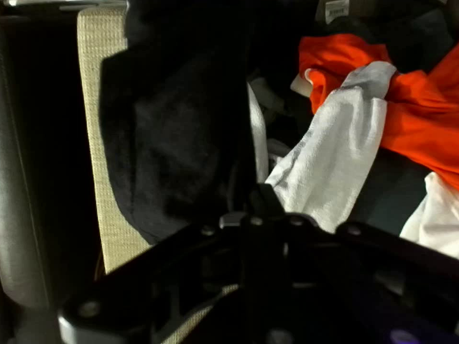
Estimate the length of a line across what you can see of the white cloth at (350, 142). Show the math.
Actual size ≈ 9.9 cm
Edges: (311, 124), (375, 155)
Size in pixels = √((375 - 311)² + (155 - 124)²) = 71 px
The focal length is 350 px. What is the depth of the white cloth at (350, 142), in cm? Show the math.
Distance = focal length · actual size / size in pixels = 350 · 9.9 / 71 = 48.8 cm
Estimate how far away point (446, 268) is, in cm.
10.1
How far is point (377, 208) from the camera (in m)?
0.530
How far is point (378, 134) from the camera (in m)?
0.503
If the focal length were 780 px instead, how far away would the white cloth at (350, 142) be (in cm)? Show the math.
Distance = focal length · actual size / size in pixels = 780 · 9.9 / 71 = 108.8 cm
